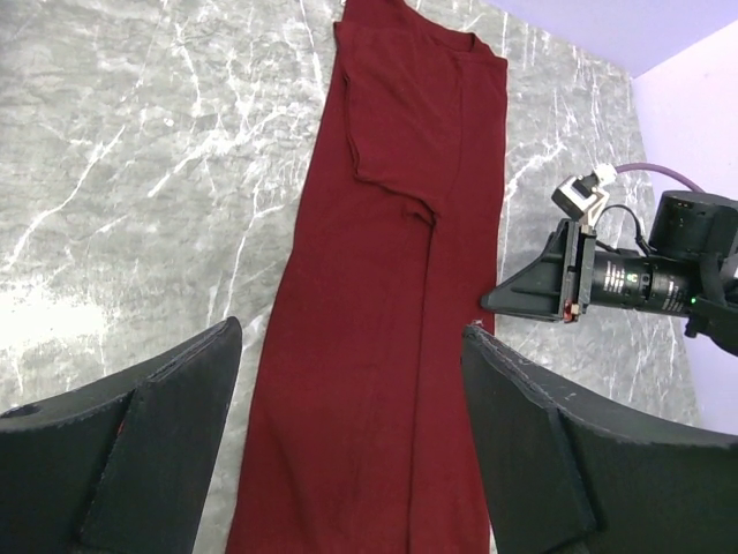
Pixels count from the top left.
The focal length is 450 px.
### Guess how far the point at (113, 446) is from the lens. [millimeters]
77 mm or so.

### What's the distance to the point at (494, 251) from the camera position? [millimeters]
Approximately 524 mm.

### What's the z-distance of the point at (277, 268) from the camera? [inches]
Approximately 15.3 in.

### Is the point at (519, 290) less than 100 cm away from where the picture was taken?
yes

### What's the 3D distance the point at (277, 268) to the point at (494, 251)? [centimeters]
My estimate is 26.3 cm.

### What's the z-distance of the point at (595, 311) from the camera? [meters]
It's 0.618 m away.

